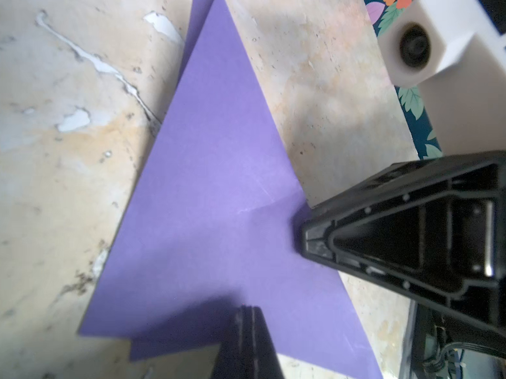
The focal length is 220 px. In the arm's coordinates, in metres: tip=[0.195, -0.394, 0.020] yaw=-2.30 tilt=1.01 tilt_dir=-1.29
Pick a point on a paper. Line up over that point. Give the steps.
Paper: at (219, 201)
Where the gripper would land: (237, 314)
Offset right in the picture: about -0.017 m
Offset up in the picture: about 0.046 m
Picture right, in the arm's axes = (cos(yaw), sin(yaw)) = (cos(-2.30), sin(-2.30)) = (-0.666, -0.746)
Picture up, in the arm's axes = (-sin(yaw), cos(yaw)) = (0.746, -0.666)
Move = offset right * picture right + offset up * picture up = -0.017 * (-0.666, -0.746) + 0.046 * (0.746, -0.666) = (0.046, -0.018) m
New position = tip + move = (0.195, -0.394) + (0.046, -0.018) = (0.241, -0.412) m
Distance to move = sqrt(0.046^2 + (-0.018)^2) = 0.049 m
Lined up already (within 0.02 m)? 0.049 >= 0.02, so no
